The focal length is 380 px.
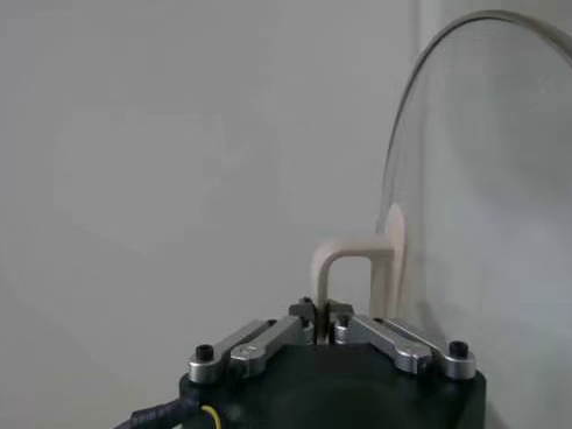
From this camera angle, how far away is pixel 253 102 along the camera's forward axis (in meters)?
0.564

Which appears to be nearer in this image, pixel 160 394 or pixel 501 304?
pixel 501 304

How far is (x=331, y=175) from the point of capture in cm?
58.5

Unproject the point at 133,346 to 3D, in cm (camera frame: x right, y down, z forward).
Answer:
(-25.9, 22.5, 65.6)

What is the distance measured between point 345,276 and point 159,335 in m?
0.329

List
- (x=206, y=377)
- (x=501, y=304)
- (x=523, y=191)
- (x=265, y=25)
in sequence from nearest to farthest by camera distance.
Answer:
1. (x=206, y=377)
2. (x=523, y=191)
3. (x=501, y=304)
4. (x=265, y=25)

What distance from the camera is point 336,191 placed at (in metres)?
0.590

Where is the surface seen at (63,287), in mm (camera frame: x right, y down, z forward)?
(-365, 119, 636)

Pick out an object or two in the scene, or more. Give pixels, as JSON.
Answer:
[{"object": "glass disc", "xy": [530, 198]}]

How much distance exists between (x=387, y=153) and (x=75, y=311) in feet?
1.867

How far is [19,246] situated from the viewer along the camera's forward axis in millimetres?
623

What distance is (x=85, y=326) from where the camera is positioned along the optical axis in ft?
2.131

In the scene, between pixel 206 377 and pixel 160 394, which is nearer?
pixel 206 377

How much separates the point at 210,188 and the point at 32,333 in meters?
0.401

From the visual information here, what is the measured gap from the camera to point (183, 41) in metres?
0.548

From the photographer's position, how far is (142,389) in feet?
2.214

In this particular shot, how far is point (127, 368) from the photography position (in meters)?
0.665

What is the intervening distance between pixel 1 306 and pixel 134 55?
0.466m
